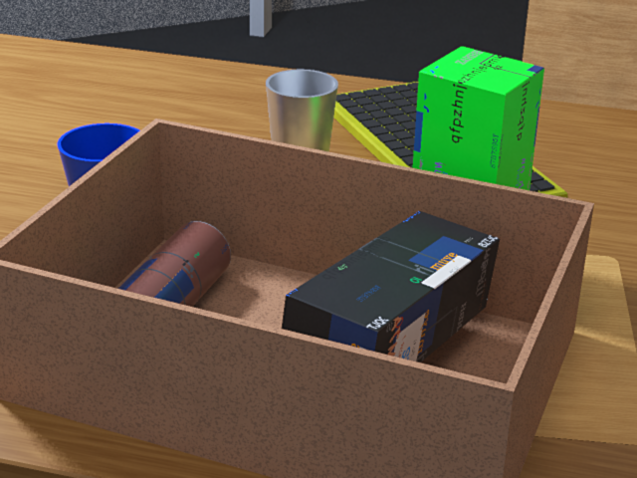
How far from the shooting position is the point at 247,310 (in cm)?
100.6

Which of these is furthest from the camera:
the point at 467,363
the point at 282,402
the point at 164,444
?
the point at 467,363

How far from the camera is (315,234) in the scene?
1.038 metres

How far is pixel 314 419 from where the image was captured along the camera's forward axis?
0.793 metres

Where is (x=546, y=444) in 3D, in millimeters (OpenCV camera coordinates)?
(164, 147, 870)

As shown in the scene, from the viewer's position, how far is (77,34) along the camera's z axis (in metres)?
3.560

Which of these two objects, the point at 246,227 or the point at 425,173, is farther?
the point at 246,227

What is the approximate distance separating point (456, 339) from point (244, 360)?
0.800 ft

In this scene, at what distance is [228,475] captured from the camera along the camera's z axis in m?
0.833

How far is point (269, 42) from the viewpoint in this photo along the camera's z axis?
3.566 meters

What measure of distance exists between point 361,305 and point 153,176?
31.5cm

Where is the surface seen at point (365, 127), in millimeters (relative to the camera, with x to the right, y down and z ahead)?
(51, -119, 1299)

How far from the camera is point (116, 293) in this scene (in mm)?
808

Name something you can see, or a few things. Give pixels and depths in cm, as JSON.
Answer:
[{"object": "box", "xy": [399, 290], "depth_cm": 84.0}]

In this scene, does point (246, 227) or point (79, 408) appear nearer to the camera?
point (79, 408)

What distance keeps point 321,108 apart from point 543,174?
0.243 m

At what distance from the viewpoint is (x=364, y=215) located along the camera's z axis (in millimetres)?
1011

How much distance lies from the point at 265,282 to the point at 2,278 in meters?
0.268
